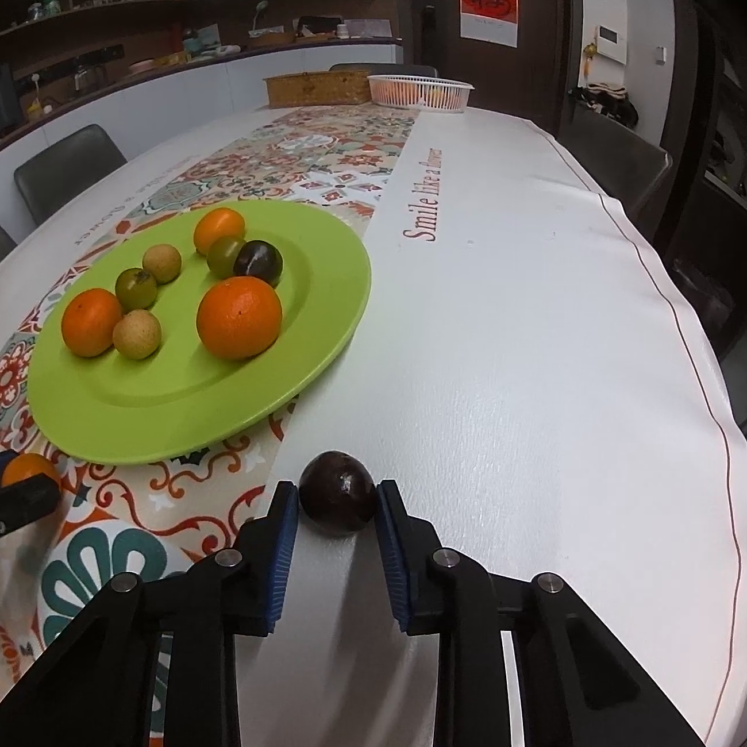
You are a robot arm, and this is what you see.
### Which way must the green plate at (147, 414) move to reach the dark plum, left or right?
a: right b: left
a

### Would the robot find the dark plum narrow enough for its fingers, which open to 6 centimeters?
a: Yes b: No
a

